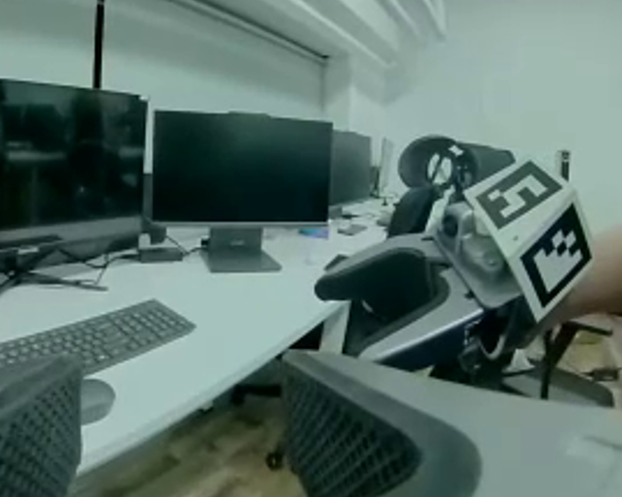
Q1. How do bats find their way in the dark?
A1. Many bats make high-pitched sounds and listen for the echoes.

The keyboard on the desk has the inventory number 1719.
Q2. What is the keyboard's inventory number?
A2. 1719

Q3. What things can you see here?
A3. monitors, keyboard, mouse, desk, cables, gripper, black and white markers

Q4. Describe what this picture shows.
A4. An office desk with computer equipment on it is seen past gripper fingers, with a second gripper device carrying black and white markers on the right.

Q5. i need the depth for the keyboard near (68,343)
Tell me briefly.
A5. About 47.1 cm from the camera.

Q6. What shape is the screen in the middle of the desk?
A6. rectangular

